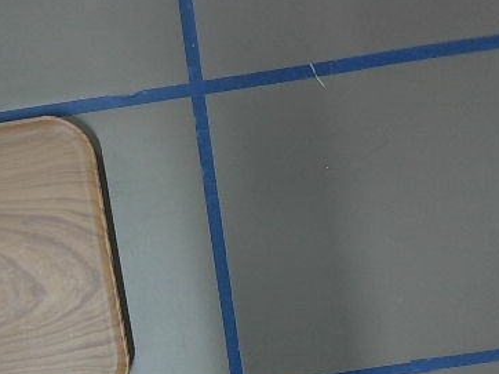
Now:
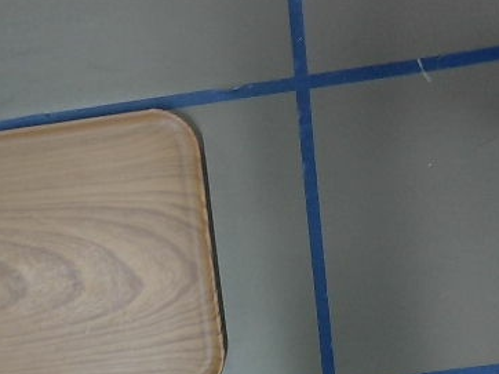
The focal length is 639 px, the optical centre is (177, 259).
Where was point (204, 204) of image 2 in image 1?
[102, 211]
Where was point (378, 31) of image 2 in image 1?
[271, 35]
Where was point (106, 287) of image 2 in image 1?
[8, 296]
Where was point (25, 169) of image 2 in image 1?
out of view
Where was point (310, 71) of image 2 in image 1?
[205, 77]
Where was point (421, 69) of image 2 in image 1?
[314, 74]
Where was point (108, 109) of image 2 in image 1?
[3, 116]
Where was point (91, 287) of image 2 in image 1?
out of view
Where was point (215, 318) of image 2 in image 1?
[119, 324]
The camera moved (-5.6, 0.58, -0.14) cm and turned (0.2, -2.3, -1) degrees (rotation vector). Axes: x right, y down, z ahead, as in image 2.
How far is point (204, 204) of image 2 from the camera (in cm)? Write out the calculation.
In image 1: (102, 211)
Lens distortion: small
Without the rotation = (102, 211) rotated by (-0.2, 2.3, 1) degrees = (129, 212)
Shift in x = 129 - 204 = -75 px
Pixels from centre = 129 - 177 = -48 px
Depth = (focal length * move right - pixels from centre * move ahead) / shift = (639 * (-5.6) - (-48) * (-0.14)) / (-75) = (-3578.4 - 6.72) / (-75) = -3585.12 / (-75) = 47.8 cm
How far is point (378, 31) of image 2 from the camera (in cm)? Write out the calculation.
In image 1: (271, 35)
Lens distortion: small
Without the rotation = (271, 35) rotated by (-0.2, 2.3, 1) degrees = (301, 38)
Shift in x = 301 - 378 = -77 px
Pixels from centre = 301 - 177 = 124 px
Depth = (focal length * move right - pixels from centre * move ahead) / shift = (639 * (-5.6) - 124 * (-0.14)) / (-77) = (-3578.4 - (-17.36)) / (-77) = -3561.04 / (-77) = 46.2 cm
